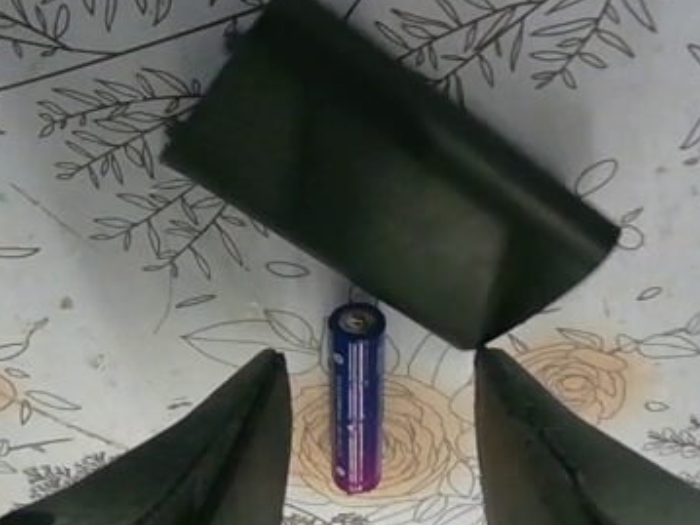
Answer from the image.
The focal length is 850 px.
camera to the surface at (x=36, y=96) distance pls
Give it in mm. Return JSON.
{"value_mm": 132}
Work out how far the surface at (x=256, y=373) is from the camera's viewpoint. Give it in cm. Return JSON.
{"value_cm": 13.1}
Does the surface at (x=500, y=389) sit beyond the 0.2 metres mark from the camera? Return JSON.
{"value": false}
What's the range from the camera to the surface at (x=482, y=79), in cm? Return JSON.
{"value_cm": 12.6}
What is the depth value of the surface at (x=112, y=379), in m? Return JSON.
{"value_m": 0.169}
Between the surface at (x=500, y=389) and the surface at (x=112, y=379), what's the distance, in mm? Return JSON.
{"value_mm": 85}
